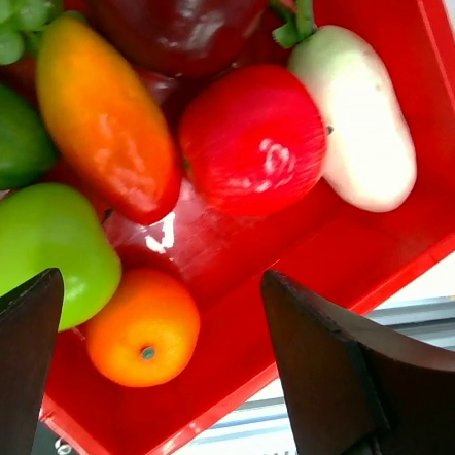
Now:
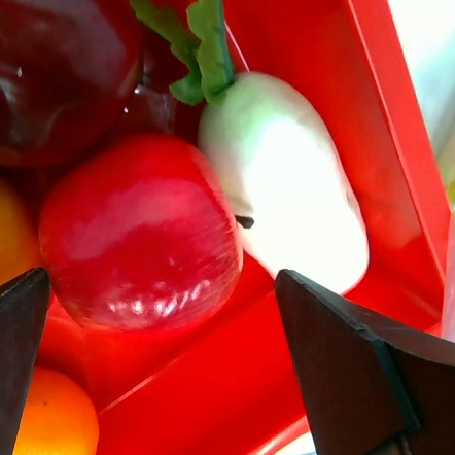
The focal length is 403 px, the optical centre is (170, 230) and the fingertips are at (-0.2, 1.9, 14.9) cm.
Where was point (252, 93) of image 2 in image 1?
[330, 37]
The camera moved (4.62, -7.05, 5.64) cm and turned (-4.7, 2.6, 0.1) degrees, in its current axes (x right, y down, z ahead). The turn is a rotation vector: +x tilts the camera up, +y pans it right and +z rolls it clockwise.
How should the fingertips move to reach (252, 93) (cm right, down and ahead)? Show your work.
Match in image 1: (330, 37)
Lens distortion: small
Without the rotation = (330, 37) rotated by (4.7, -2.6, -0.1) degrees = (315, -2)
Parallax in y = -2 - 93 = -95 px
Pixels from centre = -2 - 230 = -232 px
Depth = (focal length * move down - pixels from centre * move ahead) / parallax = (403 * (-7.05) - (-232) * 5.64) / (-95) = (-2841.15 - (-1308.48)) / (-95) = -1532.67 / (-95) = 16.1 cm
Right of the camera = (x - centre x) * depth / focal length = (252 - 170) * 16.1 / 403 = 3.3 cm
Down from the camera = (y - centre y) * depth / focal length = (93 - 230) * 16.1 / 403 = -5.5 cm
From the fingertips = (right, down, depth) - fingertips = (3.3, -5.5, 16.1) - (-0.2, 1.9, 14.9) = (3.5, -7.4, 1.2) cm
Between the fingers? no
